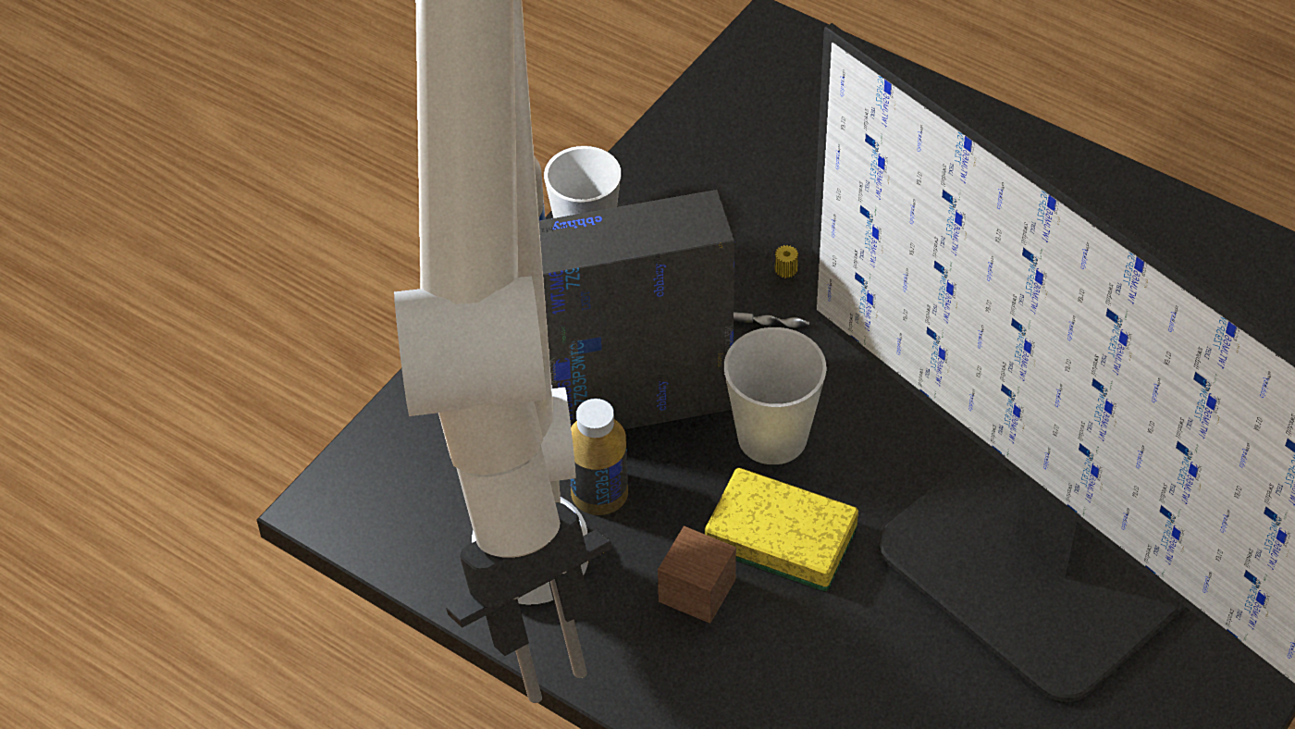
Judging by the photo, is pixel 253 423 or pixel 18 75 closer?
pixel 253 423

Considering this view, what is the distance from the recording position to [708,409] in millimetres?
2055

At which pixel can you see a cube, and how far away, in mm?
[696,574], 1900 mm

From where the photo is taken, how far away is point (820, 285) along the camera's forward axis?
6.413 feet

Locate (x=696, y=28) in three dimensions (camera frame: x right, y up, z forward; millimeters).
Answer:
(68, 459, 3242)

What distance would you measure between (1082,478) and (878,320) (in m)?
0.216

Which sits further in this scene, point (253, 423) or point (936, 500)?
point (253, 423)

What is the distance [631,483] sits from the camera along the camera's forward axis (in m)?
2.016

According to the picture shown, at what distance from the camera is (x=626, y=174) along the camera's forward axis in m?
2.243

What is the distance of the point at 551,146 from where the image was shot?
3.106 meters

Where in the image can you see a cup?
[774, 380]

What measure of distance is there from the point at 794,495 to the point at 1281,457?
1.564 feet

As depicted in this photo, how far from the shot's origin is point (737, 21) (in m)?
2.371

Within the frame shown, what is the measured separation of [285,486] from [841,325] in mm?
1009

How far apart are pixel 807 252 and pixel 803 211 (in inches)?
1.99

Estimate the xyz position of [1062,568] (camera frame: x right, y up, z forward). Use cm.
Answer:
(33.7, -16.6, 193.0)

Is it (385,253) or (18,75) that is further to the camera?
(18,75)

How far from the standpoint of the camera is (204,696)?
2593 millimetres

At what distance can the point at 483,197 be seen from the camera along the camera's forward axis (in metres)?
1.332
